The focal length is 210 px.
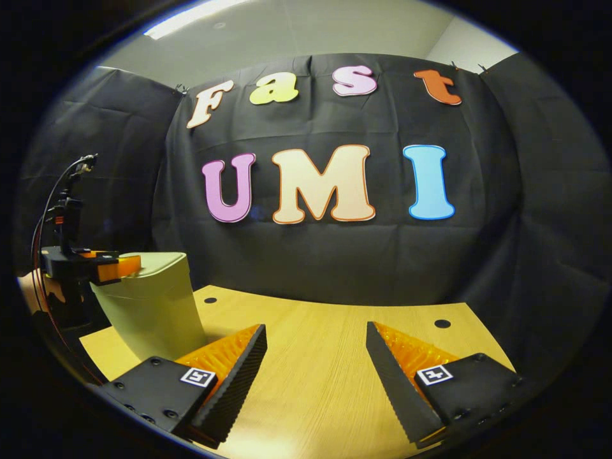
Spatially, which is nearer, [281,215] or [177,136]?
[281,215]

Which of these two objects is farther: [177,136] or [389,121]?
[177,136]

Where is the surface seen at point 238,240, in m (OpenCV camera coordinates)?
(-0.263, 0.045, 0.765)

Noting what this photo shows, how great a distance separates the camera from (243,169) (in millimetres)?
727

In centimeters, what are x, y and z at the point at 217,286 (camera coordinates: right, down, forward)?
(-39.6, 28.4, 81.6)

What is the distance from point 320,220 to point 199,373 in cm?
63.5

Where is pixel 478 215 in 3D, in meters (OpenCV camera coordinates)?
(0.594, -0.063, 0.519)

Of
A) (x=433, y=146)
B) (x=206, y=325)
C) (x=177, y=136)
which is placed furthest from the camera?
(x=177, y=136)

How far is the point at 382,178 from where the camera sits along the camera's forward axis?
61.6 cm

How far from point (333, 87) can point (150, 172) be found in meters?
0.988

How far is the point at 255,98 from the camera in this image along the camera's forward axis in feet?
2.387

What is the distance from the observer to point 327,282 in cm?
69.8

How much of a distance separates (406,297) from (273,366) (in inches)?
20.48

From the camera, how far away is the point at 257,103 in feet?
2.372

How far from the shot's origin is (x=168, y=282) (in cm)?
29.9

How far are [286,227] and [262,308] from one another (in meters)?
0.326

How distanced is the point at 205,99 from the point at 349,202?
1013 millimetres

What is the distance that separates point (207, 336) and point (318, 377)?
313 mm

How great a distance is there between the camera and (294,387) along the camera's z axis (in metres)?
0.281

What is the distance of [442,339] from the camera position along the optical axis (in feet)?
1.227

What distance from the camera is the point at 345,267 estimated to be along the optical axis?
674mm

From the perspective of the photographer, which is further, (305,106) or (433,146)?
(305,106)

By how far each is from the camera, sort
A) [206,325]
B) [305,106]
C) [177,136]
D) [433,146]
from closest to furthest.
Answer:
1. [206,325]
2. [433,146]
3. [305,106]
4. [177,136]
